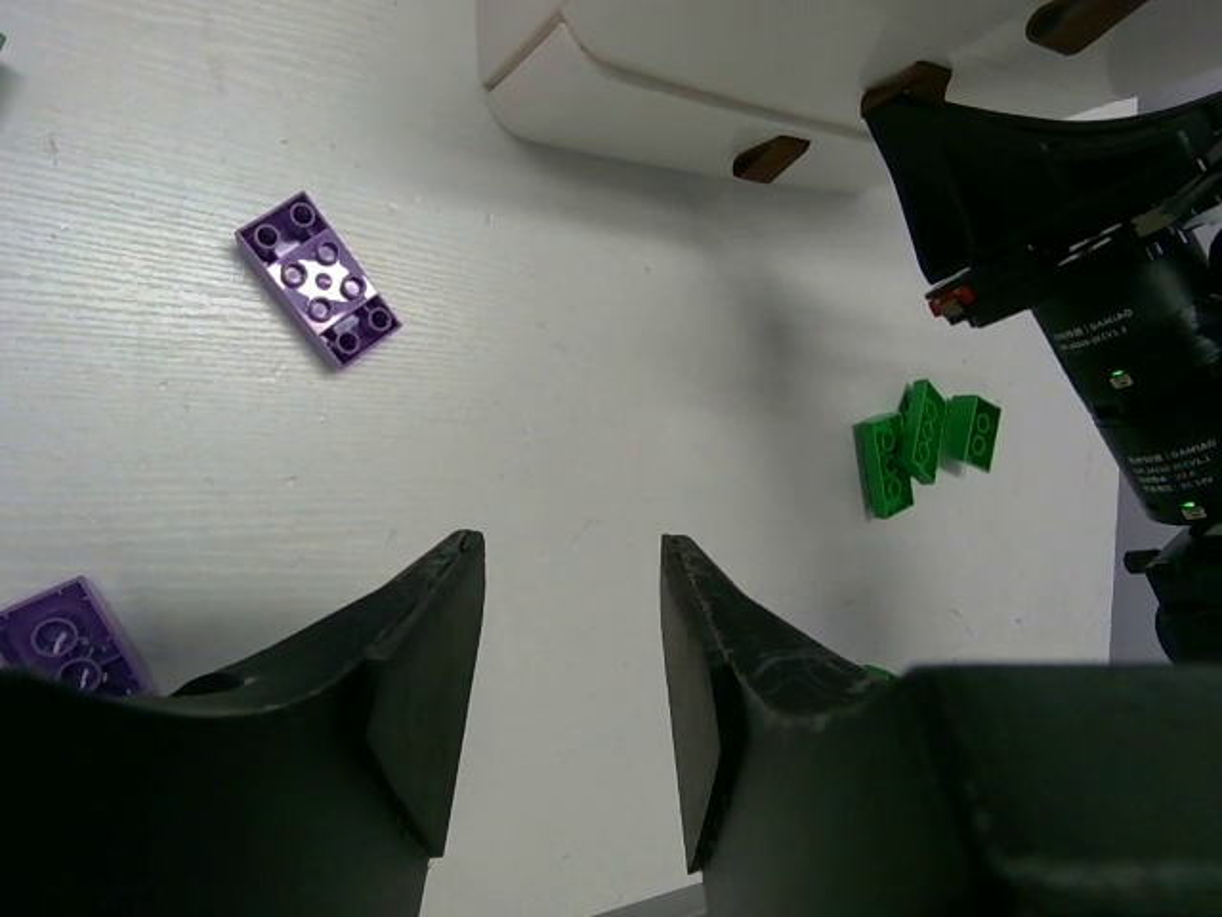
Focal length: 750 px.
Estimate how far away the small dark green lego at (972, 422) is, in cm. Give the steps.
True span ≈ 4.7 cm
Edge pixels: (965, 463), (977, 396)
Apparent span = √((977 - 965)² + (463 - 396)²) = 68 px
Distance from the camera = focal length · true span / apparent span = 750 · 4.7 / 68 = 51.8 cm
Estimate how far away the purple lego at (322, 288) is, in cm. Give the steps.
True span ≈ 6.3 cm
Edge pixels: (266, 214), (367, 348)
Apparent span = √((367 - 266)² + (348 - 214)²) = 168 px
Distance from the camera = focal length · true span / apparent span = 750 · 6.3 / 168 = 28.1 cm
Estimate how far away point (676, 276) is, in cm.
40.5
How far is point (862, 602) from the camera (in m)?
0.491
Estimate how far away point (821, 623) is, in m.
0.472
